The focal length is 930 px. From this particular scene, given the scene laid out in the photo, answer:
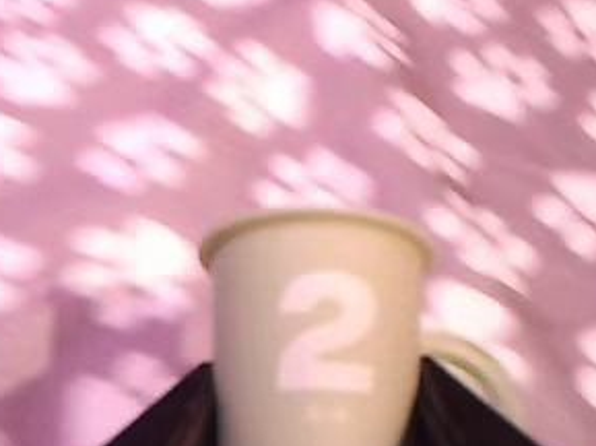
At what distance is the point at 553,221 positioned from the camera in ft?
0.879

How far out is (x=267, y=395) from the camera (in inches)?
4.35

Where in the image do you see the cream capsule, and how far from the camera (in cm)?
[314,370], 11.0 cm

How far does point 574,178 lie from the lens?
27.8 cm

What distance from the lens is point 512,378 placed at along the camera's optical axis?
0.227 m

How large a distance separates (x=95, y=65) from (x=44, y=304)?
0.298ft

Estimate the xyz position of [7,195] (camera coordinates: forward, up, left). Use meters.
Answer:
(0.261, 0.008, 0.082)

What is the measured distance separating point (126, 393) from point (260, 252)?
0.123 meters

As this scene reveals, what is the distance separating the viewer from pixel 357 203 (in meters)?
0.264

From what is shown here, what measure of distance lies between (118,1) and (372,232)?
0.737 ft

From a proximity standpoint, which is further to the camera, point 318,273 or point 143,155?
point 143,155

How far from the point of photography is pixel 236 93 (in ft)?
0.940

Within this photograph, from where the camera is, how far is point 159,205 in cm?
26.0

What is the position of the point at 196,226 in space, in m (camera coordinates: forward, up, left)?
(0.258, -0.001, 0.028)

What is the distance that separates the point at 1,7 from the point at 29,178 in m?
0.078

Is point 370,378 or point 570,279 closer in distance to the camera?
point 370,378

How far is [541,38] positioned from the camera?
1.035 ft
